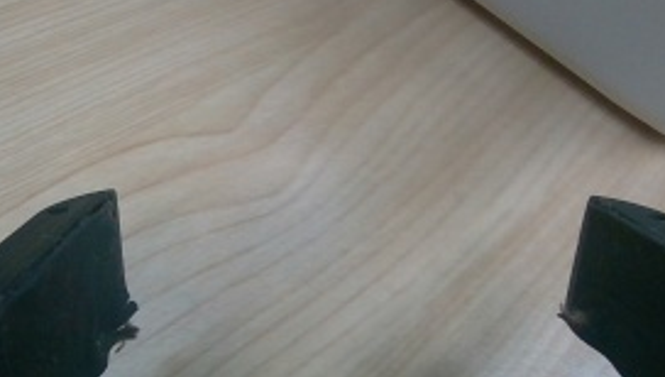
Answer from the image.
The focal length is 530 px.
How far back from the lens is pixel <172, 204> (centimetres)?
13.8 centimetres

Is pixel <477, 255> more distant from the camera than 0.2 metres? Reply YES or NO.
NO

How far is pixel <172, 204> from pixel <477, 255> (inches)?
3.2 inches

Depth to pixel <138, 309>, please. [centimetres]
12.0 centimetres

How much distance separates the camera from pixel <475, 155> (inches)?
6.3 inches

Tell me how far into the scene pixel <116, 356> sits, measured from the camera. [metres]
0.113 metres

